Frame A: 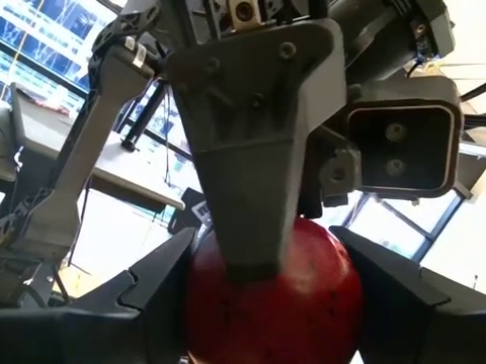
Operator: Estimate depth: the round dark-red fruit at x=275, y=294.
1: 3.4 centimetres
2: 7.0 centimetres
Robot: 2
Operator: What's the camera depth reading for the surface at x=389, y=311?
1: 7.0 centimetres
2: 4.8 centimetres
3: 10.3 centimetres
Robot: 1
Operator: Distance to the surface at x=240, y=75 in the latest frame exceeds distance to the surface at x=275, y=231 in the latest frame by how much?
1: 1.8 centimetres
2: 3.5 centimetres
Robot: 2
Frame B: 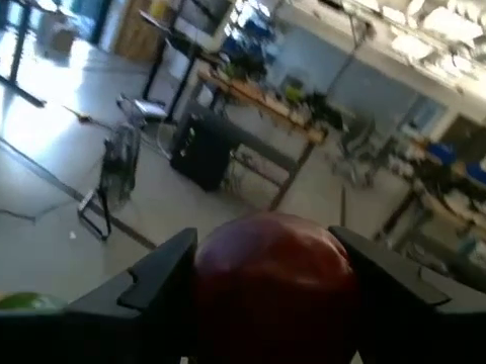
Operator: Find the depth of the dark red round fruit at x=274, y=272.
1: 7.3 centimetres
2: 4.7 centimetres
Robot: 1
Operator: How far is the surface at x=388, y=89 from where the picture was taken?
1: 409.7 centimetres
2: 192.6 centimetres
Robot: 1
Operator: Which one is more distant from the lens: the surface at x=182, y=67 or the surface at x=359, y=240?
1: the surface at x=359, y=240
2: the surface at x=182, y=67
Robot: 2
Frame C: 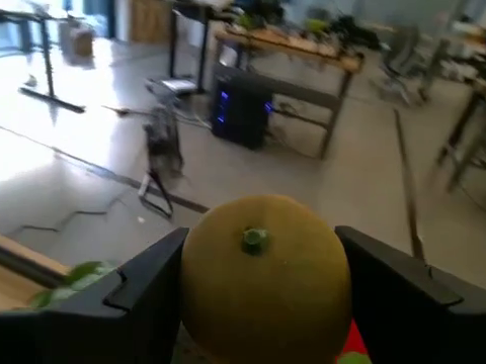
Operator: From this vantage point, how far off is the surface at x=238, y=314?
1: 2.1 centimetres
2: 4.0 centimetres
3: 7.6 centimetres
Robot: 3
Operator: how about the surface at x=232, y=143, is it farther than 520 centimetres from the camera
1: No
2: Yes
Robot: 1
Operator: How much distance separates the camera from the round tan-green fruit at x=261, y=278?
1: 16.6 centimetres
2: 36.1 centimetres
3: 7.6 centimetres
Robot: 3
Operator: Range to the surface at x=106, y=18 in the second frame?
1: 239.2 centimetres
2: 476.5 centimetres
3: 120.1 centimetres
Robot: 2
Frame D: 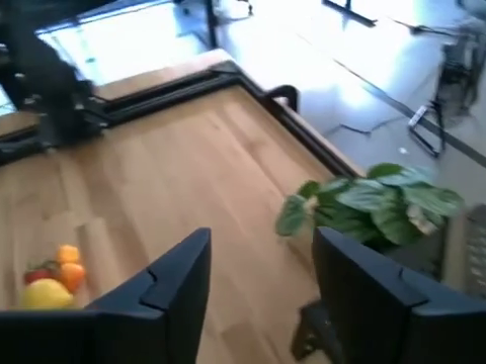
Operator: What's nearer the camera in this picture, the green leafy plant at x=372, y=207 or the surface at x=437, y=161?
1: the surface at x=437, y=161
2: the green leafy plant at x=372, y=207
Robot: 2
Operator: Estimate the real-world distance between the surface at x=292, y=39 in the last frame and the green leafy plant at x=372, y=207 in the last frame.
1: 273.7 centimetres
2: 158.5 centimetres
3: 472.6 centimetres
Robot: 1
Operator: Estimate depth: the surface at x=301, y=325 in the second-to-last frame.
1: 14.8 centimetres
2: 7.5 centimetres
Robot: 2
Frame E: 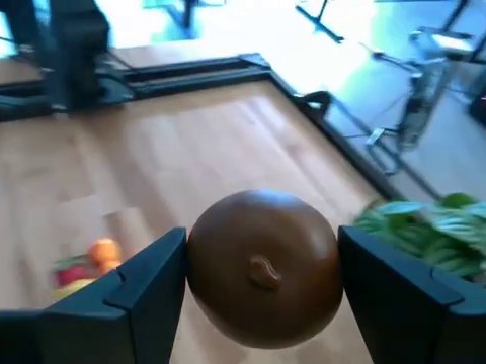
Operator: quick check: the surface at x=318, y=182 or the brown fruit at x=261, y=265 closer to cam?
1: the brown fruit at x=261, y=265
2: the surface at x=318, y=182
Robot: 1
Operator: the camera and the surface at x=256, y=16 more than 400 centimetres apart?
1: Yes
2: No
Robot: 2
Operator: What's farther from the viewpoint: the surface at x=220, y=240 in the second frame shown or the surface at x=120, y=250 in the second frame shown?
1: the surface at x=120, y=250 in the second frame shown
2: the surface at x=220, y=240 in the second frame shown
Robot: 1
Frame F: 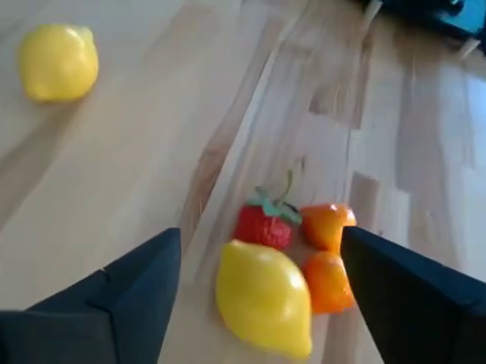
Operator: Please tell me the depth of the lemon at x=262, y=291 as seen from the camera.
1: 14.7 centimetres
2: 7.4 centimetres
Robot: 1
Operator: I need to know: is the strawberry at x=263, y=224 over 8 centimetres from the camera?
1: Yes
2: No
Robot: 1
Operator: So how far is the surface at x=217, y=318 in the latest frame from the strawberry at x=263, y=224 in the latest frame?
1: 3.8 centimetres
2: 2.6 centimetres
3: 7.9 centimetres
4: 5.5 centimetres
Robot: 4
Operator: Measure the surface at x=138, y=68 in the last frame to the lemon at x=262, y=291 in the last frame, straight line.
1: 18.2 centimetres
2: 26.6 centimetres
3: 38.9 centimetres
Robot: 1
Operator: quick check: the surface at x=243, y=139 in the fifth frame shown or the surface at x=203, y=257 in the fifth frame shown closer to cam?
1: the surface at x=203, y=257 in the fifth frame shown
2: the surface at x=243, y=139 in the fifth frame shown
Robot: 1
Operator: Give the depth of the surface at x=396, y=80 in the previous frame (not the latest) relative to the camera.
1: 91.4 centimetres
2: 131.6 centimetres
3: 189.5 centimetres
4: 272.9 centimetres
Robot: 4
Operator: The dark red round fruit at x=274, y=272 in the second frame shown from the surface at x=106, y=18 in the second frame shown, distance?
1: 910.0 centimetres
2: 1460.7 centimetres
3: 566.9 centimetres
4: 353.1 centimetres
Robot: 3
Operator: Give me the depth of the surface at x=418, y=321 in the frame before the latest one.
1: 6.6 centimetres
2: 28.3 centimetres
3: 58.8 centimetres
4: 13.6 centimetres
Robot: 1
